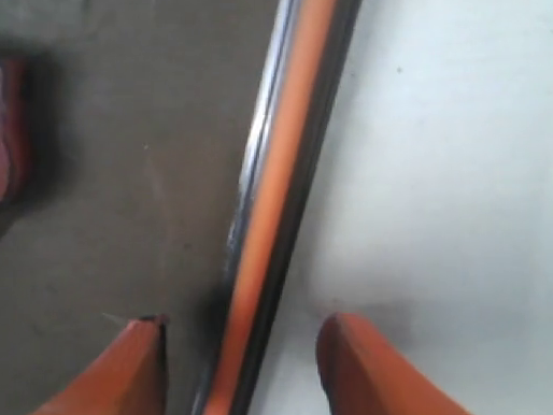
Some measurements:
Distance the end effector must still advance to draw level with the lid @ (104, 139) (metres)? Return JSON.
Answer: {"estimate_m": 0.019}
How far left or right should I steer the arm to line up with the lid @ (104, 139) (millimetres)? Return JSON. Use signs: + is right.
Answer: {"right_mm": -33}
